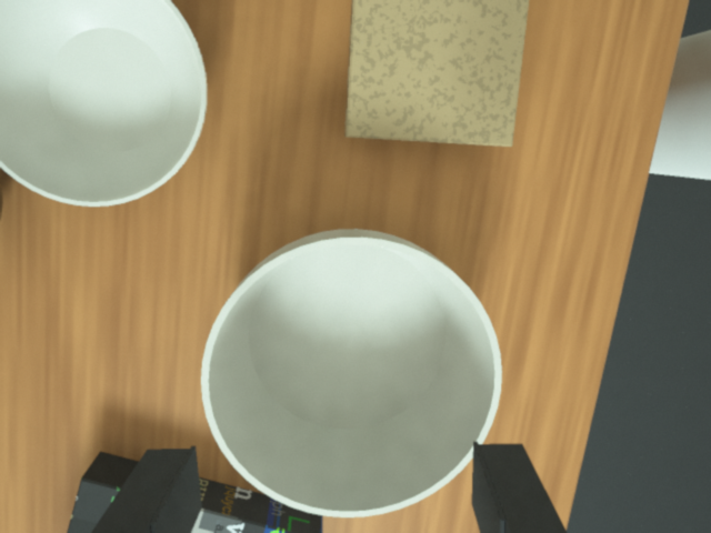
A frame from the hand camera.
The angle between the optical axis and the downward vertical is 13 degrees.
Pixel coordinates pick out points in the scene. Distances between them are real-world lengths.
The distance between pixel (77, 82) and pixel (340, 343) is 15.0 centimetres.
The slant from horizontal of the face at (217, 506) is 89 degrees.
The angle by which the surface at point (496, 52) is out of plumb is 90 degrees.
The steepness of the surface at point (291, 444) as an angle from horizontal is 77 degrees.
